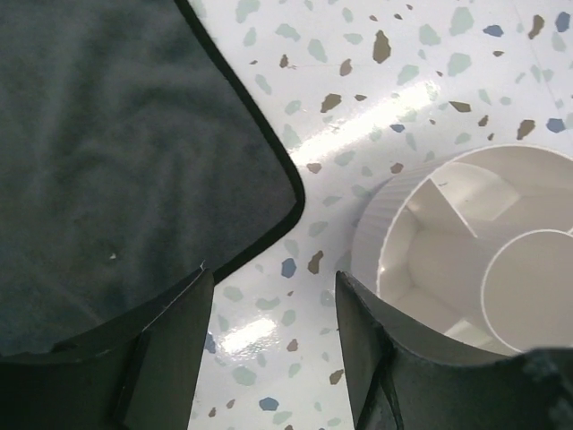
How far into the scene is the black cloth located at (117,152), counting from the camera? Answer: 26.5 centimeters
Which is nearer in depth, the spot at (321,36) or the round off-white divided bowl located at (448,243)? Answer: The round off-white divided bowl located at (448,243)
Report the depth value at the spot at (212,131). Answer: 26.6 centimeters
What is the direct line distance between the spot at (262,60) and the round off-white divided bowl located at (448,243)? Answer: 18.9 centimeters
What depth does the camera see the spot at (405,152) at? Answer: 27.7 centimeters
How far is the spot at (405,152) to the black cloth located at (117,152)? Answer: 22.3 centimeters
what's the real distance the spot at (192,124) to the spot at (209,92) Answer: 2.7 centimeters
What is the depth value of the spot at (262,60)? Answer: 26.8 centimeters
